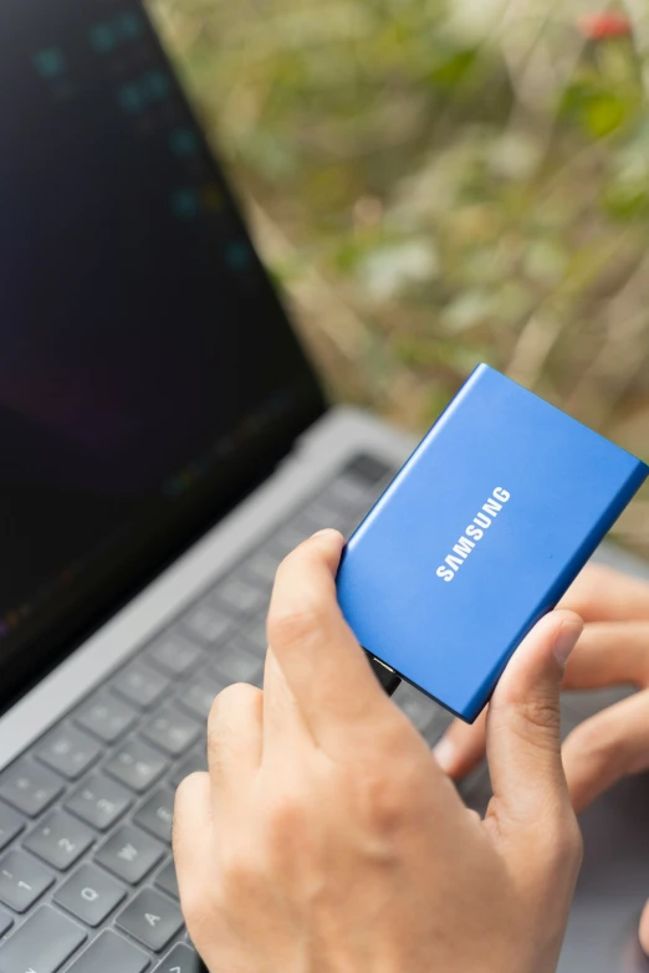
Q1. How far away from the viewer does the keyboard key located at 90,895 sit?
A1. 32.6 centimeters

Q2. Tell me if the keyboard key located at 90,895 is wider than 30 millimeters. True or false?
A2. False

